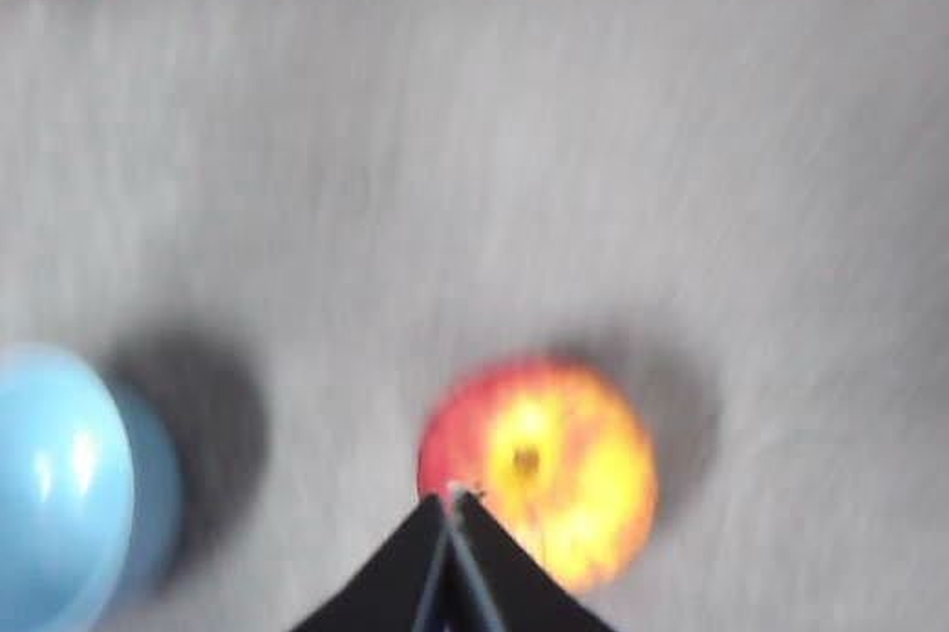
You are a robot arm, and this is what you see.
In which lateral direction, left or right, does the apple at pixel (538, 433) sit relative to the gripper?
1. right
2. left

1

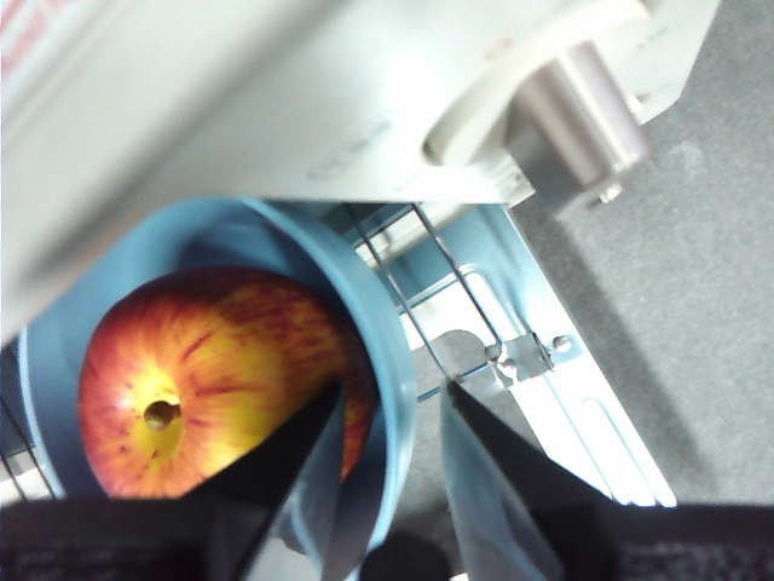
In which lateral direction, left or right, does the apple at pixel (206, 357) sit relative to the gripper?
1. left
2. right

1

